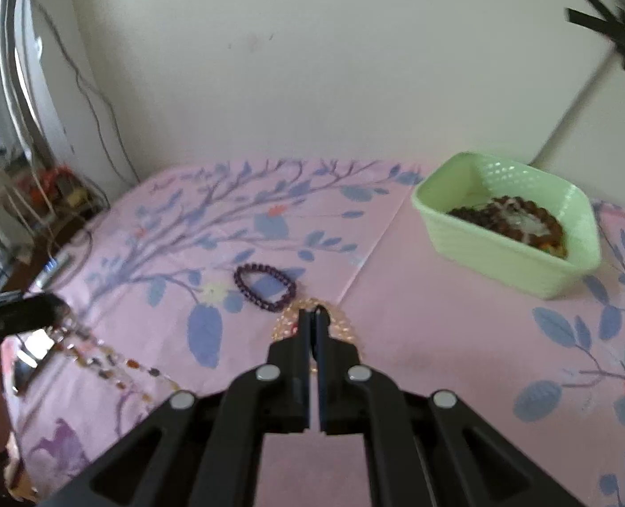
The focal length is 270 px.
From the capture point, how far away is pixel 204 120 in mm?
451

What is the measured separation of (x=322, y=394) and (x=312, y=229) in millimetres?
230

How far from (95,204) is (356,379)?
86.2cm

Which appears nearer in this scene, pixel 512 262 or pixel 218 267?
pixel 512 262

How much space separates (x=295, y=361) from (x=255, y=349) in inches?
4.68

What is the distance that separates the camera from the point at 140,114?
50.5 centimetres

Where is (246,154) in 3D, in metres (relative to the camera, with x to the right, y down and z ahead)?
(-0.122, -0.184, 0.474)

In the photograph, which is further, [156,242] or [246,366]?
[156,242]

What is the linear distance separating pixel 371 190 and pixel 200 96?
356mm

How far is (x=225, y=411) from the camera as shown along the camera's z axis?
0.062m

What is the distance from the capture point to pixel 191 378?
0.598 feet

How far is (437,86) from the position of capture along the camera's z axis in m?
0.252

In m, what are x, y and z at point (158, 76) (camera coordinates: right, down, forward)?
(-0.311, -0.364, 0.405)

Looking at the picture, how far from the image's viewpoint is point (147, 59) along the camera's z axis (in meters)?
0.380

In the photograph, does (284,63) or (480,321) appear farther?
(284,63)

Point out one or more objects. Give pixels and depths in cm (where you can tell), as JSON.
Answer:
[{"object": "mixed-bead strand", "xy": [106, 366]}, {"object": "purple bracelet", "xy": [264, 287]}, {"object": "desk", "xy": [439, 330], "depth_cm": 17.5}, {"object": "amber bracelet", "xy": [341, 326]}]

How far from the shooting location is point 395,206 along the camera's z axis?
0.301m

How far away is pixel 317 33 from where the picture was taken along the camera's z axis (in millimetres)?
264
